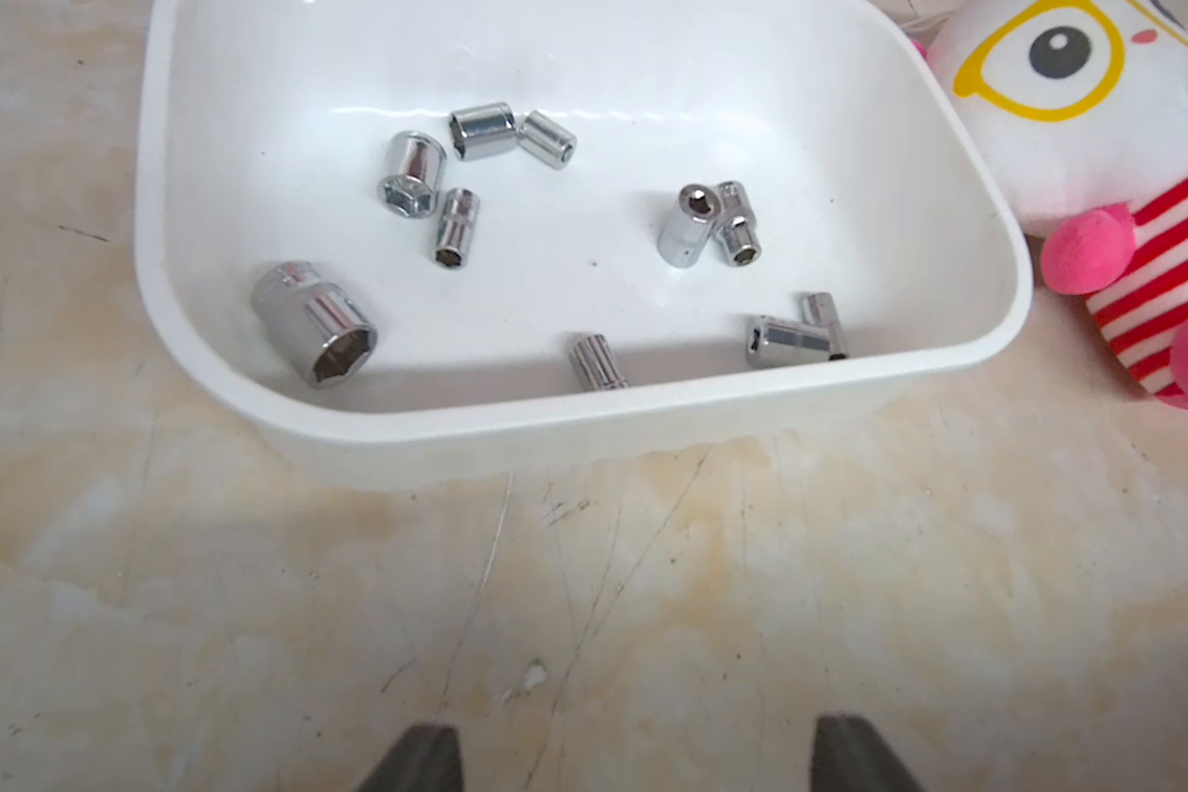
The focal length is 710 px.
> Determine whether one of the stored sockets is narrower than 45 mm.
Yes
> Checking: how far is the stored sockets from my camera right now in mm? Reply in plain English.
In camera coordinates, the stored sockets have a depth of 197 mm.
